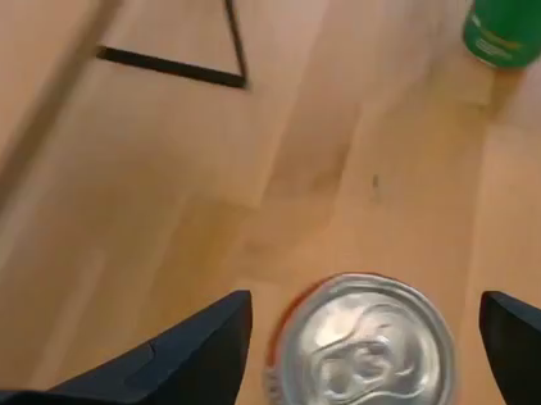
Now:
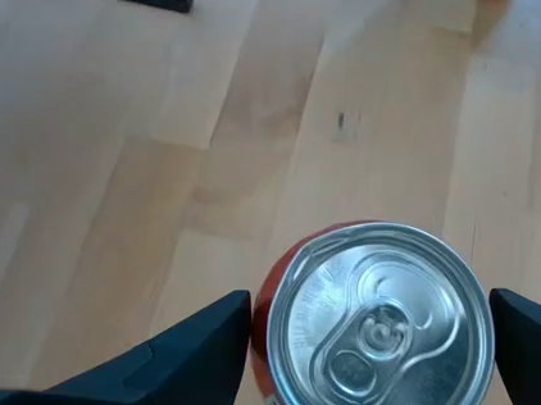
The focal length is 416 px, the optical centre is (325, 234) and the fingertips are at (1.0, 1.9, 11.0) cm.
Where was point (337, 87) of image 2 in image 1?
[373, 155]
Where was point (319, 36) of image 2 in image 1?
[357, 109]
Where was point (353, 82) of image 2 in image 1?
[385, 150]
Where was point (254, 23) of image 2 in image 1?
[300, 98]
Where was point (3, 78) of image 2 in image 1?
[92, 147]
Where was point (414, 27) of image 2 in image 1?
[440, 101]
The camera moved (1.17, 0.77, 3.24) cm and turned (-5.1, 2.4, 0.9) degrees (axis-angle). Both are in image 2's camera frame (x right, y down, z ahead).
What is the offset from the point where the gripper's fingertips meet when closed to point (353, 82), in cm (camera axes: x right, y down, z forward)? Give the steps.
Same point in image 1: (385, 150)
Lens distortion: small
With the camera's turn undone = (385, 150) rotated by (5.1, -2.4, -0.9) degrees = (367, 110)
Disparity in y = 110 − 82 = 28 px
Pixels from centre = 110 − 234 = -124 px
Depth = (focal length × move down − pixels from centre × move ahead) / disparity = (416 × 0.77 − (-124) × 3.24) / 28 = (320.32 − (-401.76)) / 28 = 722.08 / 28 = 25.8 cm
Right of the camera = (x − centre x) × depth / focal length = (353 − 325) × 25.8 / 416 = 1.7 cm
Down from the camera = (y − centre y) × depth / focal length = (82 − 234) × 25.8 / 416 = -9.4 cm
Offset = (right, down, depth) − fingertips = (1.7, -9.4, 25.8) − (1.0, 1.9, 11.0) = (0.7, -11.3, 14.8) cm
Is that point where the fingertips would close? no
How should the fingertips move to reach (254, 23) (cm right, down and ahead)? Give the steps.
Same point in image 1: (300, 98)
Lens distortion: small
With the camera's turn undone = (300, 98) rotated by (5.1, -2.4, -0.9) degrees = (279, 56)
Disparity in y = 56 − 23 = 33 px
Pixels from centre = 56 − 234 = -178 px
Depth = (focal length × move down − pixels from centre × move ahead) / disparity = (416 × 0.77 − (-178) × 3.24) / 33 = (320.32 − (-576.72)) / 33 = 897.04 / 33 = 27.2 cm
Right of the camera = (x − centre x) × depth / focal length = (254 − 325) × 27.2 / 416 = -4.6 cm
Down from the camera = (y − centre y) × depth / focal length = (23 − 234) × 27.2 / 416 = -13.8 cm
Offset = (right, down, depth) − fingertips = (-4.6, -13.8, 27.2) − (1.0, 1.9, 11.0) = (-5.6, -15.7, 16.2) cm
Is that point where the fingertips would close? no
